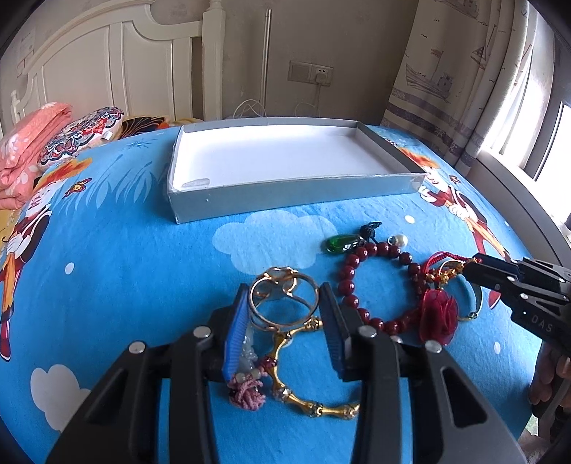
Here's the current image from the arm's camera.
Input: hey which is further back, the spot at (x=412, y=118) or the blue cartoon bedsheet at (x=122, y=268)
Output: spot at (x=412, y=118)
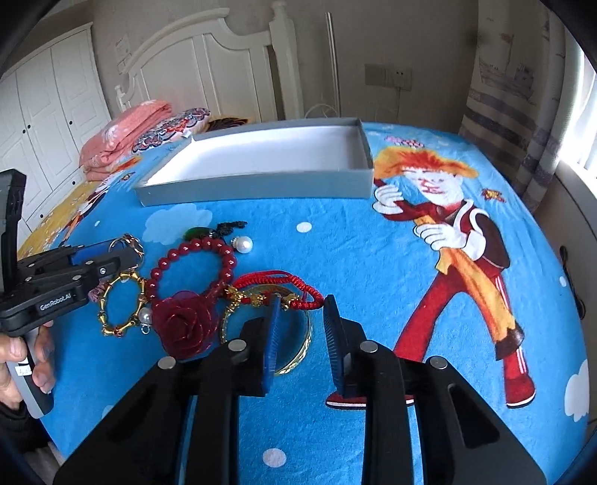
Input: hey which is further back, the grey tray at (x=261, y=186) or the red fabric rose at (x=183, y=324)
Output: grey tray
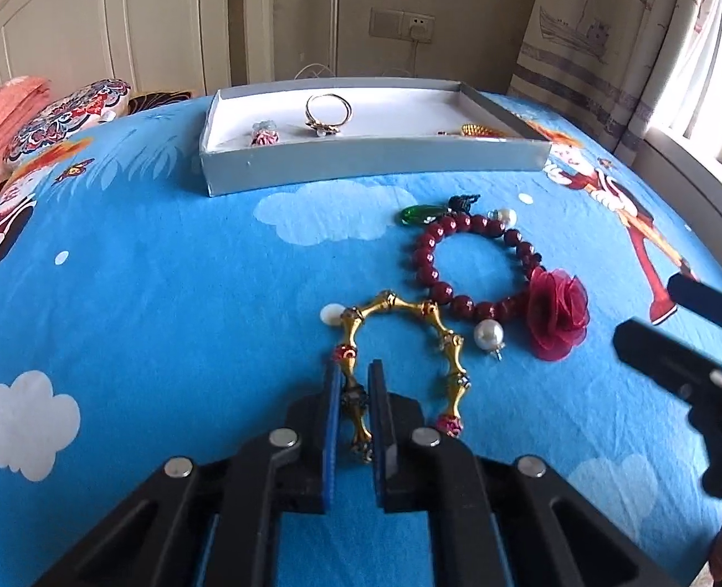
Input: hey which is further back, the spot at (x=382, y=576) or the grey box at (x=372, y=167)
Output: grey box at (x=372, y=167)
